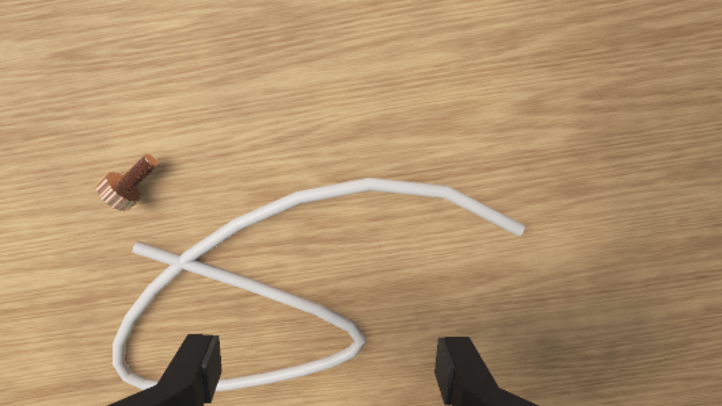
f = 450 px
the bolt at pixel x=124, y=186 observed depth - 213 mm.
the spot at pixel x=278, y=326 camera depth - 258 mm.
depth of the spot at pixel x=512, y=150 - 234 mm.
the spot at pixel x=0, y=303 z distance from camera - 242 mm.
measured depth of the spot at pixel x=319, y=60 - 214 mm.
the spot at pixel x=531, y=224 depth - 247 mm.
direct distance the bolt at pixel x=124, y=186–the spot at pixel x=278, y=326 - 113 mm.
